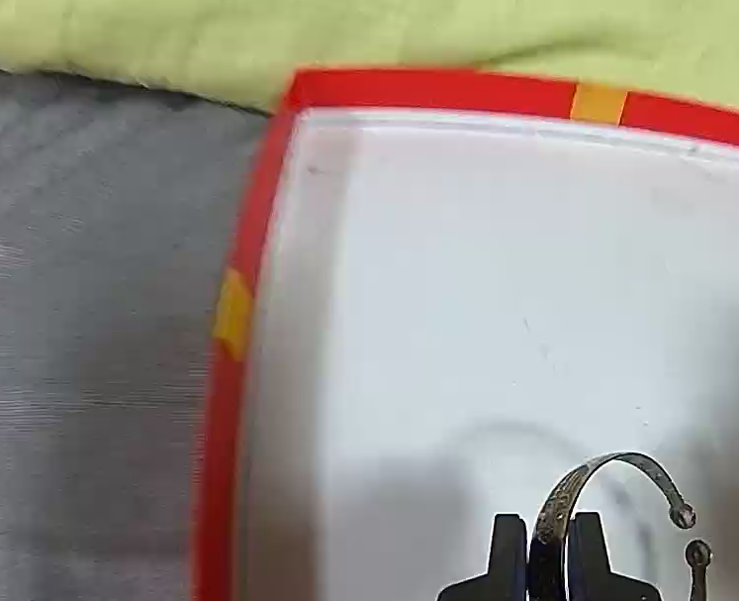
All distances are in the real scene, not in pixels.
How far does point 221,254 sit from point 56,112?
159mm

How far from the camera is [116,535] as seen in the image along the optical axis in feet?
0.564

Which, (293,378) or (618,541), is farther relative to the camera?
(293,378)

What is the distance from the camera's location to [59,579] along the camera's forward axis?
0.163 meters

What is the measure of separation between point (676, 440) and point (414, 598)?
9.9 cm

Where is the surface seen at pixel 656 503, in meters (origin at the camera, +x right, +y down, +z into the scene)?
(0.086, 0.062, 0.162)

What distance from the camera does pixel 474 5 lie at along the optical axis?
0.260m

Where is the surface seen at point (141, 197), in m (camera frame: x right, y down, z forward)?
(-0.103, -0.047, 0.255)

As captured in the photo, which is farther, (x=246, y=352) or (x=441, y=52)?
(x=441, y=52)

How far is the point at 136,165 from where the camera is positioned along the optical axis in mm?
267

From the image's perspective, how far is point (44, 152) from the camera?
276 mm

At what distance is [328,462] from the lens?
0.179 metres

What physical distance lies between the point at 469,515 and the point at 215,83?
222 mm

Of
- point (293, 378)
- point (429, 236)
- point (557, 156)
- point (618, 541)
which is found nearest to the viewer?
point (618, 541)

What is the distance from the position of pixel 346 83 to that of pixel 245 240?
10.0 centimetres

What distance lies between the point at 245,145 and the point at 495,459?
18.3 cm

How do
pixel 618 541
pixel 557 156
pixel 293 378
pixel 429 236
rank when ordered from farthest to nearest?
pixel 557 156 → pixel 429 236 → pixel 293 378 → pixel 618 541

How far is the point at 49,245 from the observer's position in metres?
0.241

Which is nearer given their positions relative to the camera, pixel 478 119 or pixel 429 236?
pixel 429 236

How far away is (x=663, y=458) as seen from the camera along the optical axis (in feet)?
0.563

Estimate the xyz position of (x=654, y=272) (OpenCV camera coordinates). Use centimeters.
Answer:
(11.0, -1.3, 21.8)

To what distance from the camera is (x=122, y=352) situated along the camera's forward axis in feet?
0.692

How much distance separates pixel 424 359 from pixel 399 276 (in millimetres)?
36
